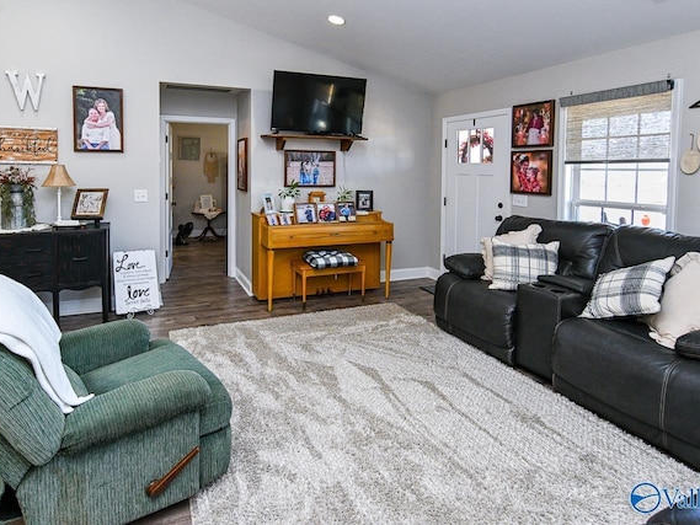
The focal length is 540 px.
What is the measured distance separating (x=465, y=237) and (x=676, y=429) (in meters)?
3.82

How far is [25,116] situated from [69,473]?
4040 millimetres

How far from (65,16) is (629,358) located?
5.23 m

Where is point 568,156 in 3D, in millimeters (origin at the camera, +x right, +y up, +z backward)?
(1920, 927, -4703)

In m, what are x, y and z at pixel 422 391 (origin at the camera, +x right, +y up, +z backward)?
(0.44, -0.79, -3.28)

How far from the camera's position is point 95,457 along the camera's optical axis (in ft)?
6.26

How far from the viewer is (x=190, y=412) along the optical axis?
211 centimetres

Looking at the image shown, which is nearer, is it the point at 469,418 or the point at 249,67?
the point at 469,418

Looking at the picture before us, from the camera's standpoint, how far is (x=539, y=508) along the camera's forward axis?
2.13 metres

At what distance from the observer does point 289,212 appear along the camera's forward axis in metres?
5.64

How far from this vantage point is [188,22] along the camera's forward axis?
17.4ft

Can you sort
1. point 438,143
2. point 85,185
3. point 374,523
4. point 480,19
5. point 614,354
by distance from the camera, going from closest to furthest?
point 374,523, point 614,354, point 480,19, point 85,185, point 438,143

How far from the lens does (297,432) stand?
2767 millimetres

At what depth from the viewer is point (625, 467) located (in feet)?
7.96

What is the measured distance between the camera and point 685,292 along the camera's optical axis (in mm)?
2783

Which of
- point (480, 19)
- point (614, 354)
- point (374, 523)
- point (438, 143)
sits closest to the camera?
point (374, 523)

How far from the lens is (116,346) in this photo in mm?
2657

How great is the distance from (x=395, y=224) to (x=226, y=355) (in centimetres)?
330

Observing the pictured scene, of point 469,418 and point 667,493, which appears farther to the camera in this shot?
point 469,418

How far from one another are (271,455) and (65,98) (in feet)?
13.2

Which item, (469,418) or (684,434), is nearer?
(684,434)

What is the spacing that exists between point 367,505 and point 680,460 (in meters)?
1.50

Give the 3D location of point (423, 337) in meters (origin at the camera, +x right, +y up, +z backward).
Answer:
(0.59, -0.60, -4.33)
